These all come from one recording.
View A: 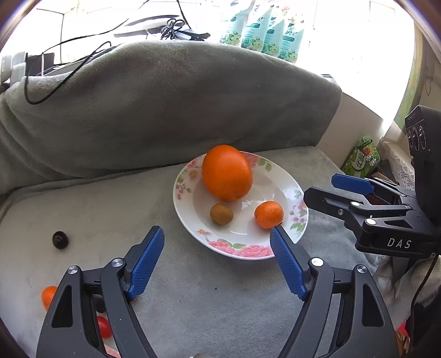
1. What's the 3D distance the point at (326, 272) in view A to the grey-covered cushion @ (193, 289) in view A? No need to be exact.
approx 136 millimetres
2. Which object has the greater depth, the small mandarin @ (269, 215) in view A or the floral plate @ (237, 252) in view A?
I'd go with the small mandarin.
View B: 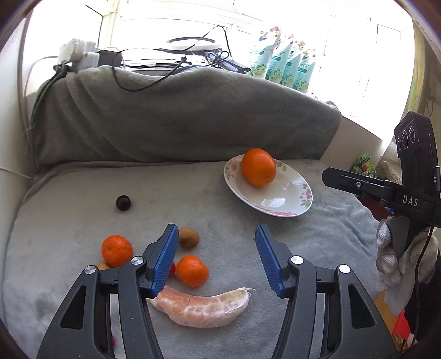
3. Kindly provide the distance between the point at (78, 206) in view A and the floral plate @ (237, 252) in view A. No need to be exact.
Close to 229 millimetres.
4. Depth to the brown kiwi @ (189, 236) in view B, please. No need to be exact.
Maybe 200 millimetres.
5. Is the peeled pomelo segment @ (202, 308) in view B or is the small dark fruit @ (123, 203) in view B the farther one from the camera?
That would be the small dark fruit.
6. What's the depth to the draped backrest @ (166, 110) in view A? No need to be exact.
I'd say 199 millimetres.
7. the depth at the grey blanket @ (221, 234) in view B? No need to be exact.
Looks like 235 millimetres.
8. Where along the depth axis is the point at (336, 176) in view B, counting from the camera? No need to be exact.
It's about 132 millimetres away.
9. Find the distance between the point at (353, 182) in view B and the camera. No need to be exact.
Roughly 115 millimetres.
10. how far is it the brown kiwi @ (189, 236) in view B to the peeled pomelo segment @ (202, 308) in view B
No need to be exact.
Estimated: 90 millimetres.
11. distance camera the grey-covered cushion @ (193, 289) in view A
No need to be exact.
The grey-covered cushion @ (193, 289) in view A sits about 149 millimetres away.
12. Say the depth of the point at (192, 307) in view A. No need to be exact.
It's roughly 135 millimetres from the lens.
